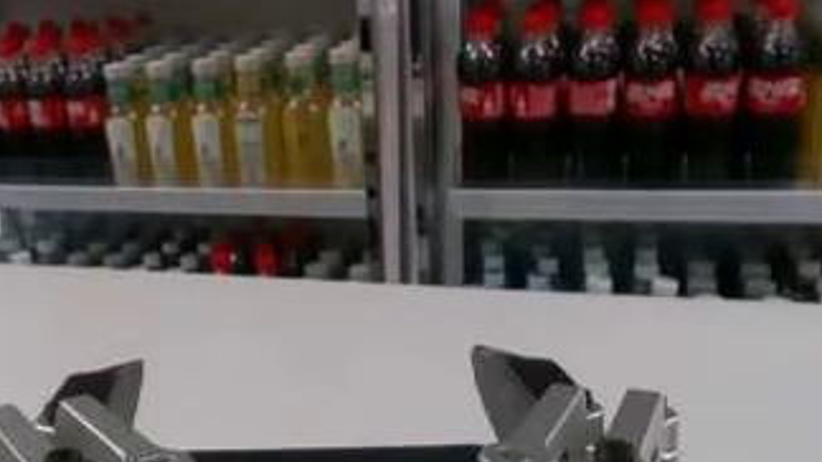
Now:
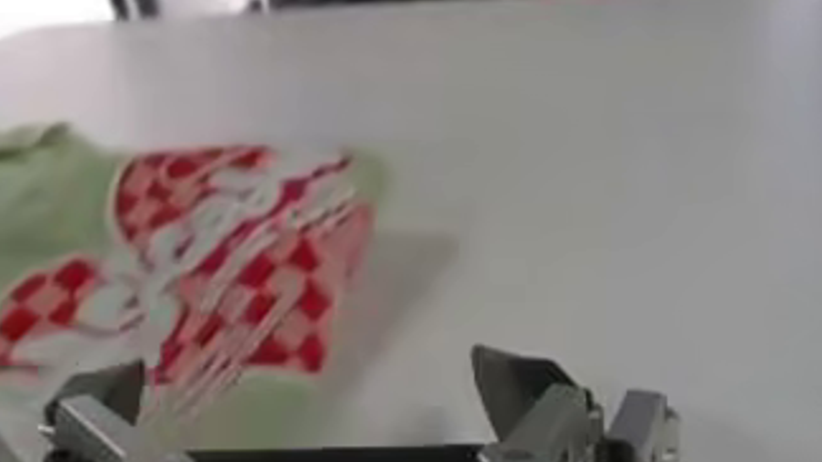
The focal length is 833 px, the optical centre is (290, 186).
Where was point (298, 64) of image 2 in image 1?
out of view
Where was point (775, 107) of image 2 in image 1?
[239, 384]
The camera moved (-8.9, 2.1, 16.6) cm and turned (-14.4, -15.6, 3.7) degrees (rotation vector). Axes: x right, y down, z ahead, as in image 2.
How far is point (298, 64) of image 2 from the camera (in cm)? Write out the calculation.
Same point in image 1: out of view, so can't triangulate
Depth by eye ≈ 53.4 cm
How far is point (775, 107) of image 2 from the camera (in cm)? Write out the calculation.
Same point in image 1: (239, 384)
Lens distortion: small
Corrected for the turn = (239, 384) rotated by (14.4, 15.6, -3.7) degrees = (474, 167)
Parallax in x = 474 − 775 = -301 px
Pixels from centre = 474 − 290 = 184 px
Depth = (focal length × move right − pixels from centre × move ahead) / parallax = (833 × (-8.9) − 184 × 16.6) / (-301) = (-7413.7 − 3054.4) / (-301) = -10468.1 / (-301) = 34.8 cm
